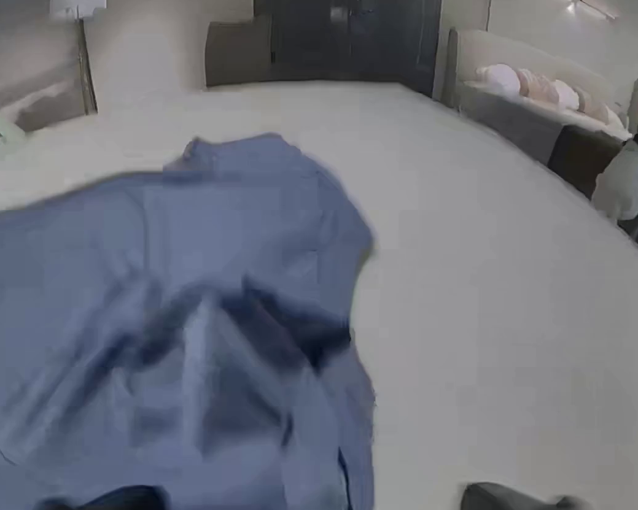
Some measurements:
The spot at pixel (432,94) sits 2.797 meters from the camera.
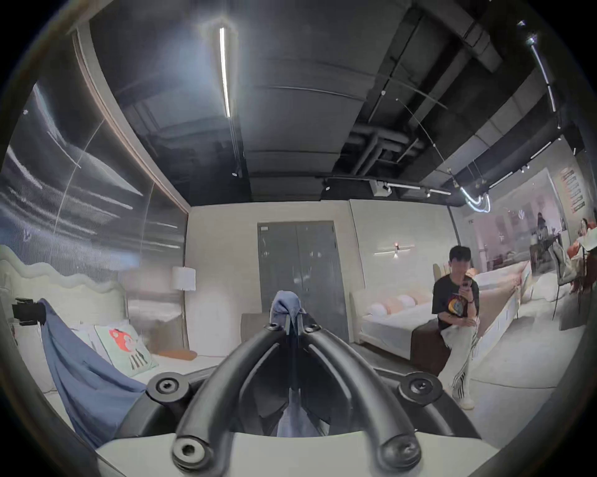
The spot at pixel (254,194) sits 3.081 meters from the camera.
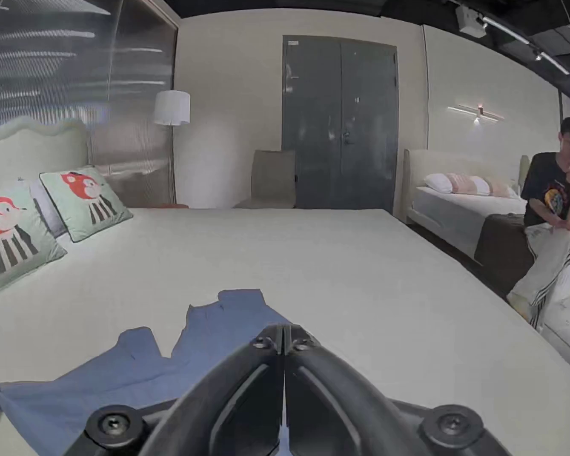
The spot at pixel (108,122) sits 1.513 meters from the camera.
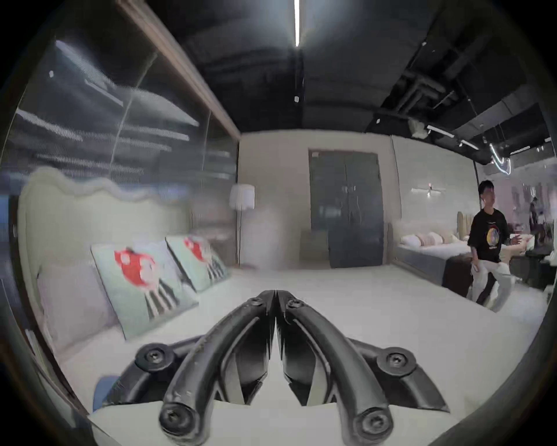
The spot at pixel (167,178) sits 1.237 meters from the camera.
